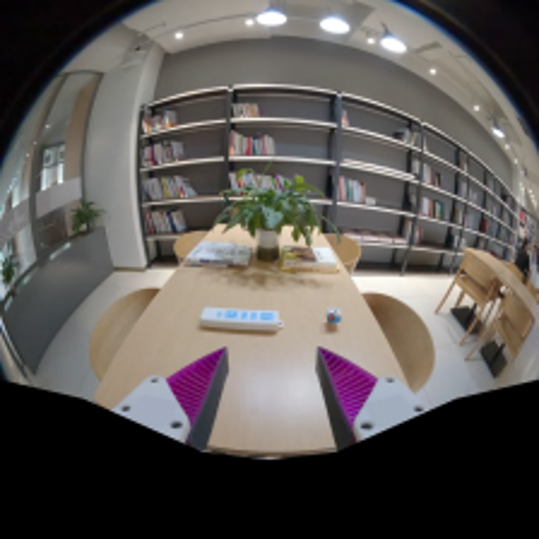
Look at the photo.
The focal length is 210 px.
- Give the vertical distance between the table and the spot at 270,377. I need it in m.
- It's 0.000 m up.
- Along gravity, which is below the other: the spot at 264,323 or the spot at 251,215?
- The spot at 264,323 is lower.
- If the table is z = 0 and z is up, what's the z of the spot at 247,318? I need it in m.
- Its height is 0.032 m.
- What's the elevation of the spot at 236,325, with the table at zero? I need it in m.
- It's 0.021 m up.
